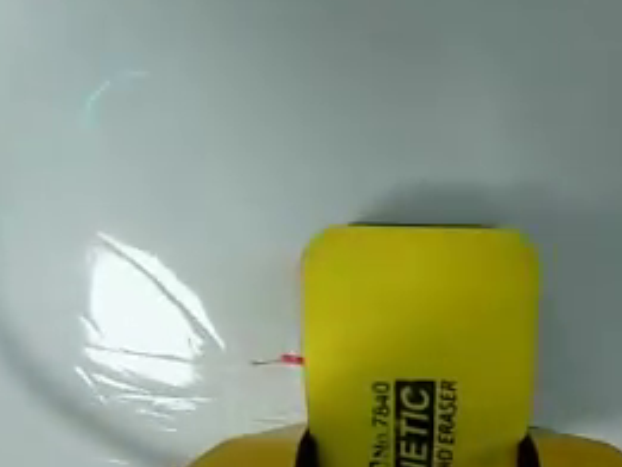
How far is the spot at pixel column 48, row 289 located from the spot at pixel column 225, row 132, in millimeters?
77 millimeters

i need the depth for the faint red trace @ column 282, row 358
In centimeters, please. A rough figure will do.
13 centimeters

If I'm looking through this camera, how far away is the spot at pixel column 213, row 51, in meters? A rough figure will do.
0.13 meters

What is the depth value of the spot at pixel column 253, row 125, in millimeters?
130 millimeters

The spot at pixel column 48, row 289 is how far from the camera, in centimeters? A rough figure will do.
14 centimeters

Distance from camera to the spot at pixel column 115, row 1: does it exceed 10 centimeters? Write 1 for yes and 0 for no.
1

